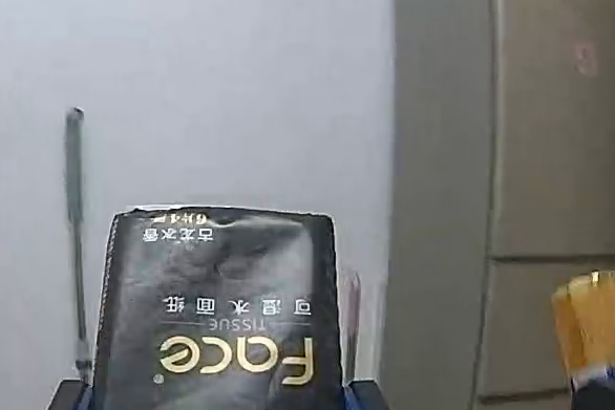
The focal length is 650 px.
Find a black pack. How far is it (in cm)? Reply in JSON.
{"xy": [220, 324], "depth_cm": 11.9}
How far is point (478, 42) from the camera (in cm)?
104.5
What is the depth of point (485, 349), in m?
1.036
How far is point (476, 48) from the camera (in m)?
1.053
